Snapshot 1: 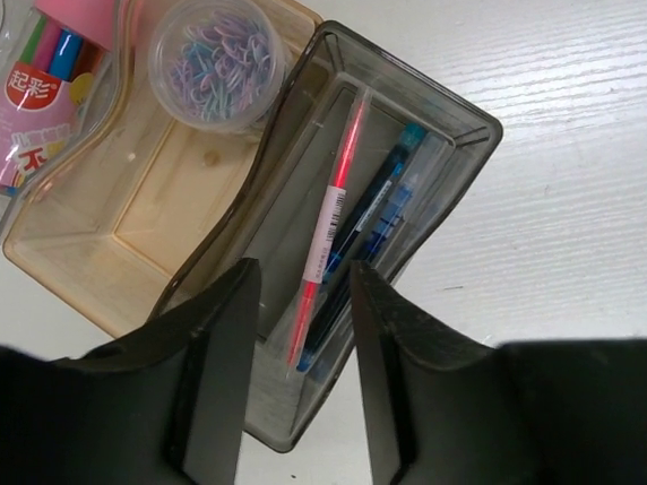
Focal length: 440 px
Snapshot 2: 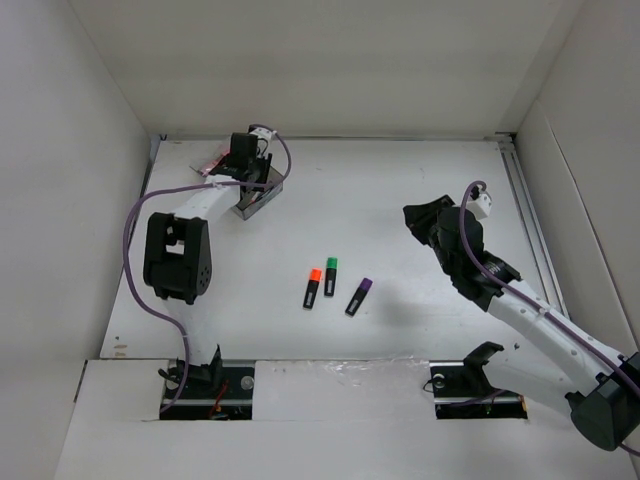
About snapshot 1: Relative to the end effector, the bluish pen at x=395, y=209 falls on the right.
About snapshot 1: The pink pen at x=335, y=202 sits 21.8 cm from the camera.
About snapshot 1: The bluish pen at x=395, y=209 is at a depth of 22.4 cm.
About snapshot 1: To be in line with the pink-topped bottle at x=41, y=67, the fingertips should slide 13.0 cm left.
